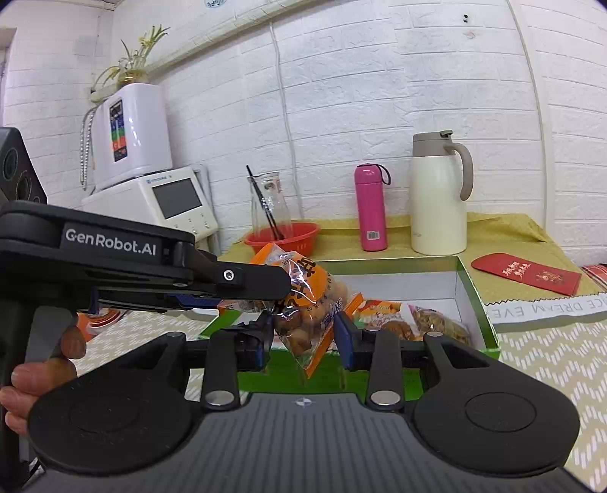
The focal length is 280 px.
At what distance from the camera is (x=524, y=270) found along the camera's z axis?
0.39 meters

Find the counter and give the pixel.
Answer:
(550,360)

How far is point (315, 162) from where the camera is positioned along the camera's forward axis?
2.317 feet

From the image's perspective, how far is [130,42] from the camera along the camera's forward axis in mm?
672

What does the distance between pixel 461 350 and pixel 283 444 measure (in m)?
0.06

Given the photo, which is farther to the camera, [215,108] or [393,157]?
[215,108]

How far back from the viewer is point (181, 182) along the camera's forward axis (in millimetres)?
755

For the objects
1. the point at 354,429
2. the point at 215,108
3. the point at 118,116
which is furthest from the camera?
the point at 215,108

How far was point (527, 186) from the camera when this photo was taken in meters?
0.53

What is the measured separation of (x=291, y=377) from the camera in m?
0.23

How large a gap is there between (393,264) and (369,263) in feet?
0.11

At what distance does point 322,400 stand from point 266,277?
0.272 feet

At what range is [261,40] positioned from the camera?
2.090ft

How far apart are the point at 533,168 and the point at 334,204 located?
540 mm

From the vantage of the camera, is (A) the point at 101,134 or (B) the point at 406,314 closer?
(B) the point at 406,314

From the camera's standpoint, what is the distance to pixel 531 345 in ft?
0.76

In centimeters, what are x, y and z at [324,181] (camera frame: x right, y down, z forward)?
(5.0, -16.9, 71.5)

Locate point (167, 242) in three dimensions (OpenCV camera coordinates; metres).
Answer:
(-0.051, -0.002, 0.098)
